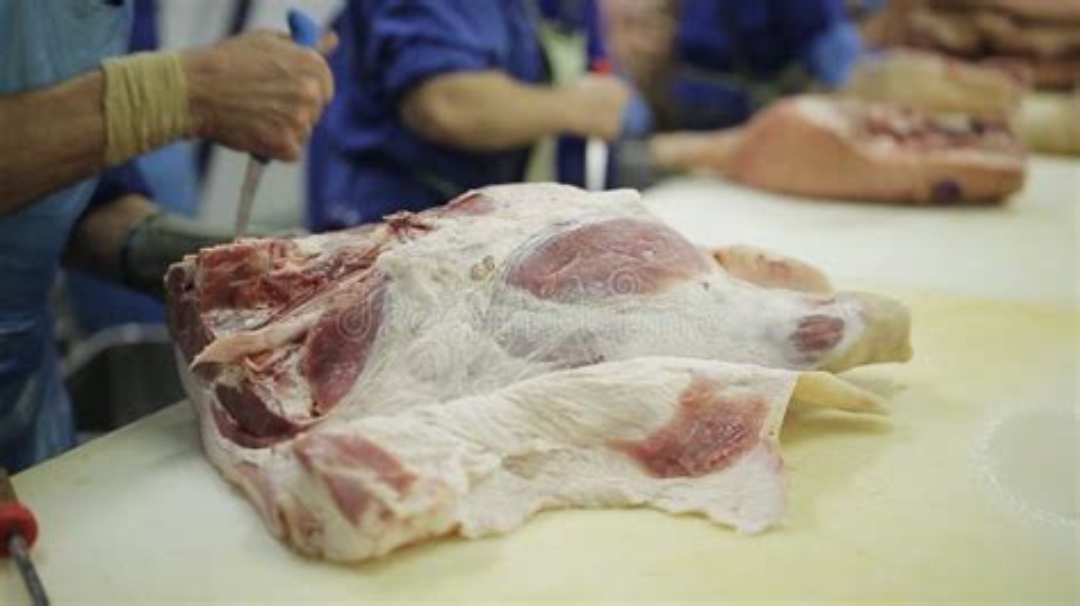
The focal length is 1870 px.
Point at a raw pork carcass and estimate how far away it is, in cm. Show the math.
Position in the image: (509, 370)
Opposite edges: (187, 377), (905, 356)
Size in pixels = √((905 - 187)² + (377 - 356)²) = 718 px
Real size ≈ 50.0 cm
Distance from the camera = focal length · real size / size in pixels = 1870 · 50.0 / 718 = 130.2 cm
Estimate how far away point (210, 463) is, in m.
1.308
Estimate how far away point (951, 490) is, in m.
1.282
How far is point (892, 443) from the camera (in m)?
1.337
